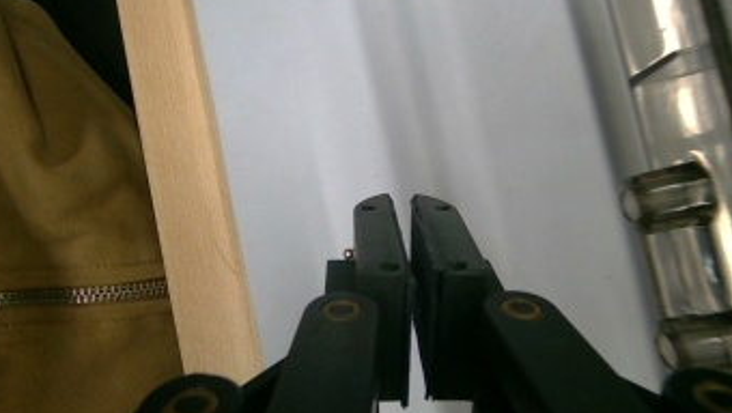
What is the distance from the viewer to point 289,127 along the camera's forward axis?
16.7 cm

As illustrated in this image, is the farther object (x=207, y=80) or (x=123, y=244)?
(x=123, y=244)

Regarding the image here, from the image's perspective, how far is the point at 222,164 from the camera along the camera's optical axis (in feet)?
0.555

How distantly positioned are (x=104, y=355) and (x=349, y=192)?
12.0 centimetres

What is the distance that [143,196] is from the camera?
0.201 meters

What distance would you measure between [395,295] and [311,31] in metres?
0.124

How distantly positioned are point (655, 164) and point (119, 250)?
0.669ft

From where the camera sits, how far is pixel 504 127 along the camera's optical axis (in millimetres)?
163

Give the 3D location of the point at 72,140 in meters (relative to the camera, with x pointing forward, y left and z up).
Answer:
(0.194, 0.124, 0.028)

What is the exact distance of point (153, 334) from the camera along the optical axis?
194mm

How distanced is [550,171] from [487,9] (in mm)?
61

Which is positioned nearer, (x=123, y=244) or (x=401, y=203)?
(x=401, y=203)

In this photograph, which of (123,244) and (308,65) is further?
(123,244)

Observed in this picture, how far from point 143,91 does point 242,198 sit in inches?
2.65

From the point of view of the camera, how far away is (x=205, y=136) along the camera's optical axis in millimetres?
186

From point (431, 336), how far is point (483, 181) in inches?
3.79

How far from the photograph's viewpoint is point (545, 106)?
0.533 ft

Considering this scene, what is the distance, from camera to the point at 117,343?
187 mm

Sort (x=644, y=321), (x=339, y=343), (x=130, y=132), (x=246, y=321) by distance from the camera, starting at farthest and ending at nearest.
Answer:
(x=130, y=132) > (x=246, y=321) > (x=644, y=321) > (x=339, y=343)

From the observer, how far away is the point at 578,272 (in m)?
0.160

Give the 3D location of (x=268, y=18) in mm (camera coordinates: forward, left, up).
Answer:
(169, 36, 69)

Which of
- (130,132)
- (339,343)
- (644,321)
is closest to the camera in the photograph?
(339,343)

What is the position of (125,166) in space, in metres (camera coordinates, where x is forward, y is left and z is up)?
(0.204, 0.106, 0.018)
